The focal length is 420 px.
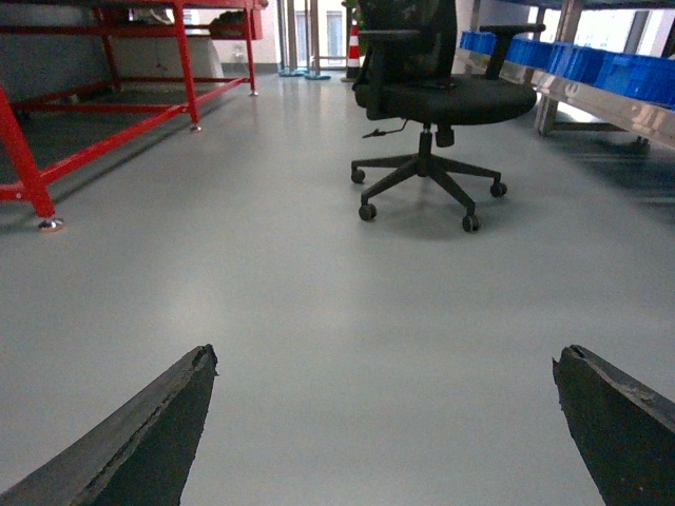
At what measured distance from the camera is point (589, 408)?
0.087 m

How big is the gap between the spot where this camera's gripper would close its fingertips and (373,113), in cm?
141.4

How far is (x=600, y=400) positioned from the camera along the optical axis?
0.082 m

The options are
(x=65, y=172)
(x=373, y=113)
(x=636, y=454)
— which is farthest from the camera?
(x=65, y=172)

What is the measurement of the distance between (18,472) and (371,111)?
127.8 cm

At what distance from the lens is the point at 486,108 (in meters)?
1.287

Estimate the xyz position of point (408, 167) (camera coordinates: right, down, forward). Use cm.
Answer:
(24.0, -35.9, 160.0)

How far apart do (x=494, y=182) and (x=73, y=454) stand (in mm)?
1825

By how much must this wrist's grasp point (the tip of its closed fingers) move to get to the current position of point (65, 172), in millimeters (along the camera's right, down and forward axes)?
(-1080, -368, 1511)

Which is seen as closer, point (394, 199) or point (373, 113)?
point (373, 113)

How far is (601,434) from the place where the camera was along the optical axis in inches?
3.28

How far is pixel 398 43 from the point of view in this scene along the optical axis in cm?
149.3

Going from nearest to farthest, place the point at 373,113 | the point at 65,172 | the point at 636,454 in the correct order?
the point at 636,454
the point at 373,113
the point at 65,172

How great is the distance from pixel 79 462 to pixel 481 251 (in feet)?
4.471

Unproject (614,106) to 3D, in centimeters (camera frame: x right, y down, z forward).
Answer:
(106.0, -61.2, 165.6)

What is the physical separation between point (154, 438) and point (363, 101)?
61.21 inches

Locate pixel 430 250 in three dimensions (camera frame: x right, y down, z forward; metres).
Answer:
(0.272, -0.037, 1.346)

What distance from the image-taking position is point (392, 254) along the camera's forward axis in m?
1.316

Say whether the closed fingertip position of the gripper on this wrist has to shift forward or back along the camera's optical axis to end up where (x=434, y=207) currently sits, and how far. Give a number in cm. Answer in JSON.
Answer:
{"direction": "forward", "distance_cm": 154.5}

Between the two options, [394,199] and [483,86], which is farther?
[394,199]

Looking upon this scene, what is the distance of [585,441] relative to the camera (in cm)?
8.9

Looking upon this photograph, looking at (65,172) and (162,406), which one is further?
(65,172)

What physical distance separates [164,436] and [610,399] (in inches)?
3.35

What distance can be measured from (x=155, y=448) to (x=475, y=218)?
4.782 feet

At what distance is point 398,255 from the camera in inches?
51.83

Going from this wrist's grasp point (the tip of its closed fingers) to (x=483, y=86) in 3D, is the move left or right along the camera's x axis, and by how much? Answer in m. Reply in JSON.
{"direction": "right", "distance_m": 0.483}

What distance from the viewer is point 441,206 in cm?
165.7
